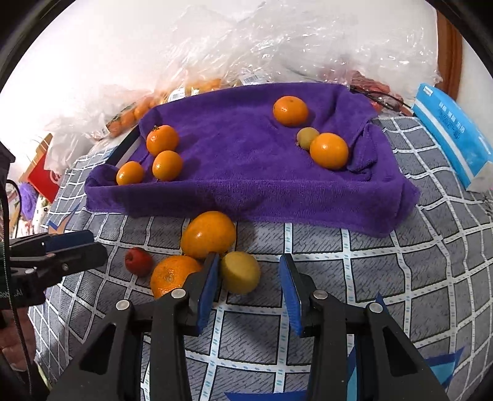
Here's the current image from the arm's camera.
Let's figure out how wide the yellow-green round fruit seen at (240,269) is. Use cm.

2.3 centimeters or so.

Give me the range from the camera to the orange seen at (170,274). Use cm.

Around 10.4 centimeters.

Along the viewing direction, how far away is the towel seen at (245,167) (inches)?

The depth is 7.1 inches.

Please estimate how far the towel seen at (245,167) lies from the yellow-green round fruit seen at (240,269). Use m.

0.105 meters or so.

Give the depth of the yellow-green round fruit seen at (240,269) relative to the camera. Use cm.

The camera is 10.6 centimeters from the yellow-green round fruit seen at (240,269).

